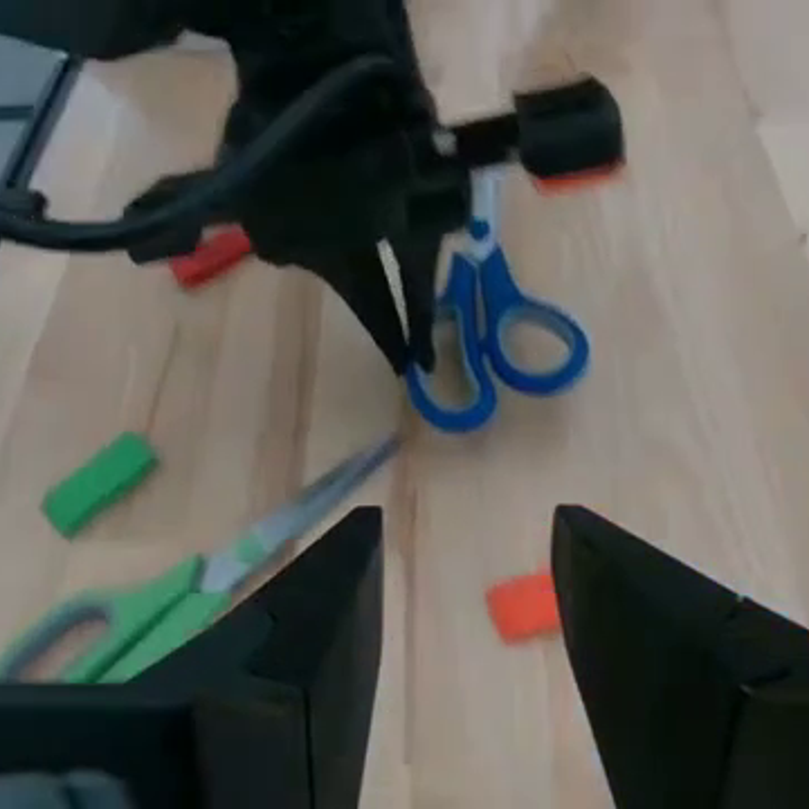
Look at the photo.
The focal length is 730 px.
lateral gap from the gripper to the blue scissors at (479, 277) = 2.7 cm to the right
lateral gap from the gripper to the green scissors at (156, 614) = 9.9 cm to the left
jaw tips to the blue scissors at (479, 277) forward along the gripper's axis = 24.1 cm
fingers-to-green scissors at (156, 614) vertical offset, gripper frame = 10.9 cm down
